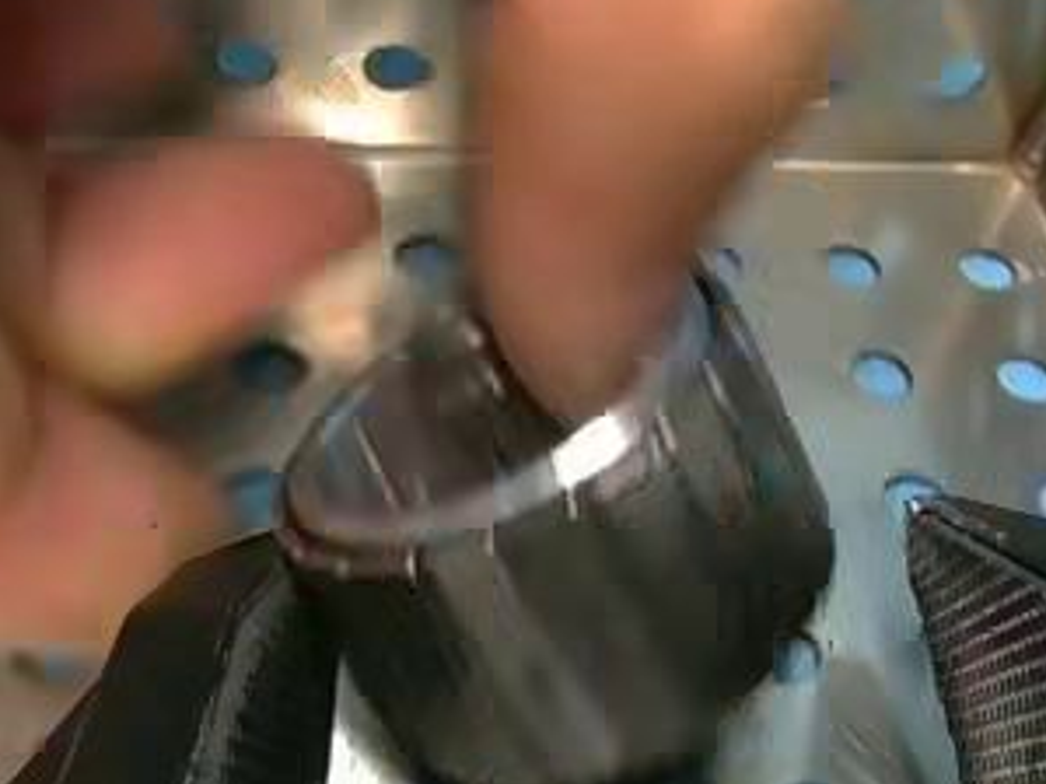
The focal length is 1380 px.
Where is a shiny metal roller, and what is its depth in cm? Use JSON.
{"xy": [550, 596], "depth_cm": 8.9}
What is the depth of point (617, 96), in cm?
7.7
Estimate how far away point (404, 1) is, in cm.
15.2
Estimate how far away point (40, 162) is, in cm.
11.3
